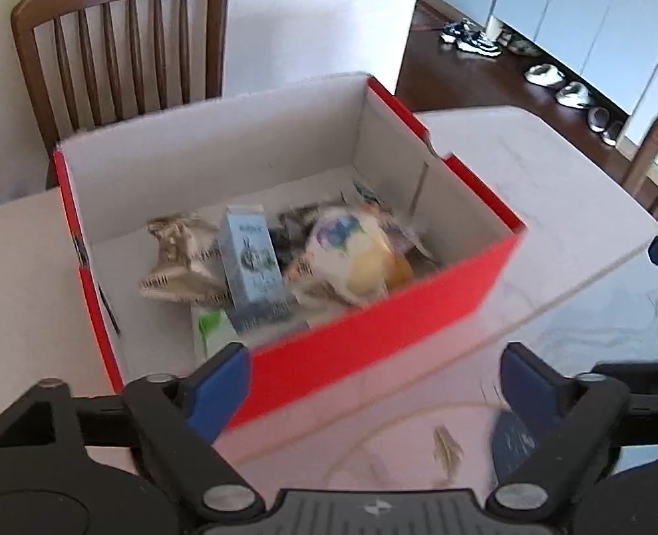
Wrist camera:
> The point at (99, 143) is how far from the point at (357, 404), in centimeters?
26.9 cm.
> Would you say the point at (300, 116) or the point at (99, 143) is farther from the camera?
The point at (300, 116).
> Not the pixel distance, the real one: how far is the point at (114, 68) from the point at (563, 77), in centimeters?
214.6 cm.
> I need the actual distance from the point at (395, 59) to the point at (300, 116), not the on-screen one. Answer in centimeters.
105.5 cm.
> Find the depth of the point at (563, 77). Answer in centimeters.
219.2 cm.
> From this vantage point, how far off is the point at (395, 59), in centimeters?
134.2 cm.
